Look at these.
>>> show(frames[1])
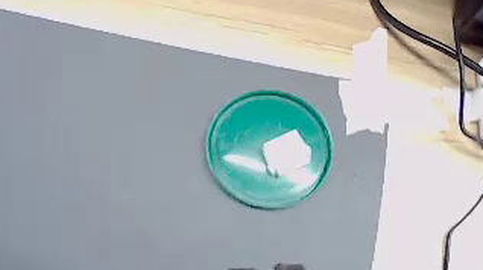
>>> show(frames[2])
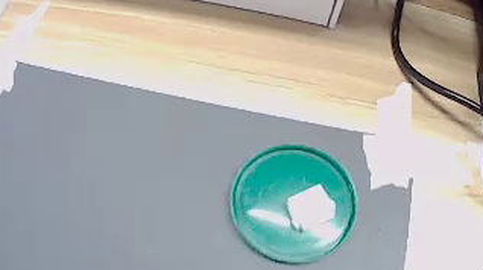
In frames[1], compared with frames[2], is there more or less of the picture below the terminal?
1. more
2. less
1
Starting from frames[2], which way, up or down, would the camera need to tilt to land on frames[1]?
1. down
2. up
1
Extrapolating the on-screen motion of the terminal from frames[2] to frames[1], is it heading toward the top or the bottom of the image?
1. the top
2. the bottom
1
